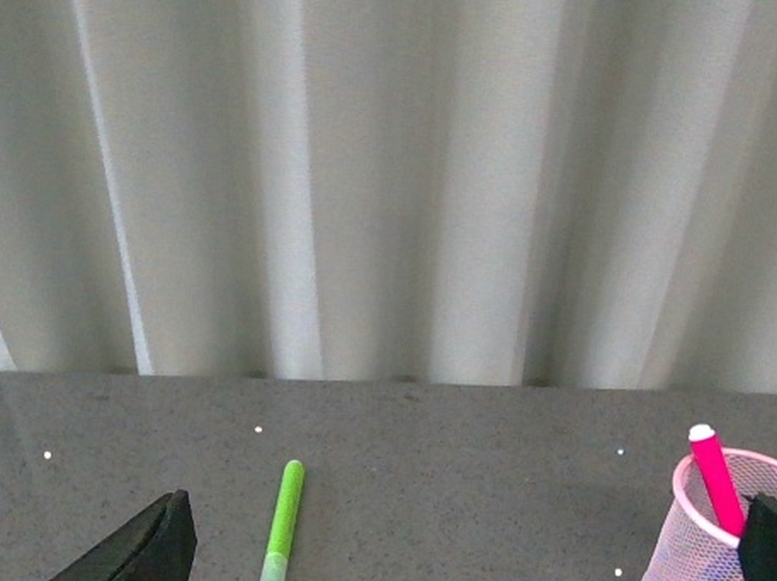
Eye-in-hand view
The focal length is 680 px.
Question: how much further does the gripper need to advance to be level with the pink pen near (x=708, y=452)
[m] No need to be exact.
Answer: 0.21 metres

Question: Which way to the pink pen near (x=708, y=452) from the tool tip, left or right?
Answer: Right

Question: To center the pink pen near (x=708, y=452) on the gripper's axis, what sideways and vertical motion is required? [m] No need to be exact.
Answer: Right 0.15 metres; down 0.14 metres

